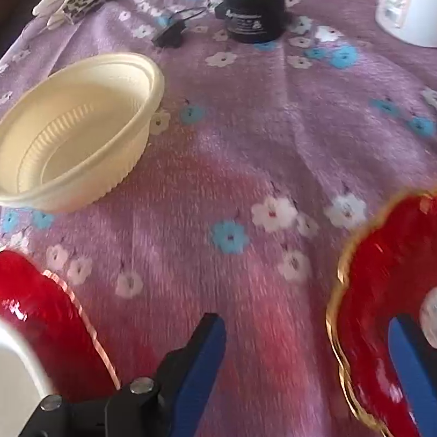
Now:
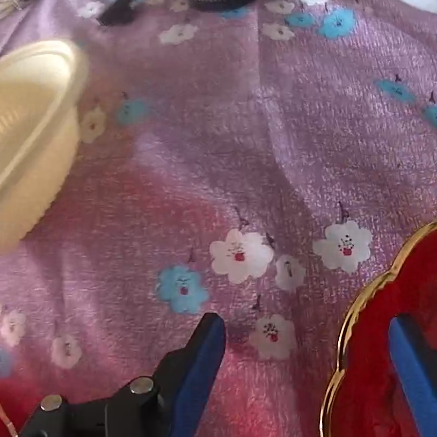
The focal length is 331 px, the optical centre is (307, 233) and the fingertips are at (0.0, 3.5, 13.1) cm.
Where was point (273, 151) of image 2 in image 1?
[296, 147]
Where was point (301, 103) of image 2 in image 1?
[316, 115]
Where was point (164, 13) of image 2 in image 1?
[208, 41]
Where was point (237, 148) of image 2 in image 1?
[271, 143]
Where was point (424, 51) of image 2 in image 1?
[409, 78]
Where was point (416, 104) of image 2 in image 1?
[401, 117]
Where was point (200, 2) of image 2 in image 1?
[237, 35]
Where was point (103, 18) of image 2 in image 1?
[158, 41]
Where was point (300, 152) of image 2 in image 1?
[316, 147]
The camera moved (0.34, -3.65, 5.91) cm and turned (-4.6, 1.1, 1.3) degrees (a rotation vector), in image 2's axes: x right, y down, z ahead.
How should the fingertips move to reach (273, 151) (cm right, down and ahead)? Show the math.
Match in image 1: (296, 147)
Lens distortion: small
With the camera's turn undone = (296, 147) rotated by (4.6, -1.1, -1.3) degrees = (287, 118)
Disparity in y = 118 - 151 = -33 px
Pixels from centre = 118 - 233 = -115 px
Depth = (focal length * move down - pixels from centre * move ahead) / disparity = (331 * (-3.65) - (-115) * 5.91) / (-33) = (-1208.15 - (-679.65)) / (-33) = -528.5 / (-33) = 16.0 cm
Right of the camera = (x - centre x) * depth / focal length = (273 - 307) * 16.0 / 331 = -1.6 cm
Down from the camera = (y - centre y) * depth / focal length = (151 - 233) * 16.0 / 331 = -4.0 cm
From the fingertips = (right, down, depth) - fingertips = (-1.6, -4.0, 16.0) - (0.0, 3.5, 13.1) = (-1.6, -7.5, 2.9) cm
Would the fingertips close on that exact spot? no
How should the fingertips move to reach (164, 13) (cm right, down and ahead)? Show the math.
Match in image 1: (208, 41)
Lens distortion: too large to triangulate
Depth by eye ~ 18.7 cm
Right of the camera ~ -10.6 cm
Down from the camera ~ -16.2 cm
From the fingertips = (right, down, depth) - fingertips = (-10.6, -16.2, 18.7) - (0.0, 3.5, 13.1) = (-10.6, -19.7, 5.6) cm
Would the fingertips close on that exact spot? no
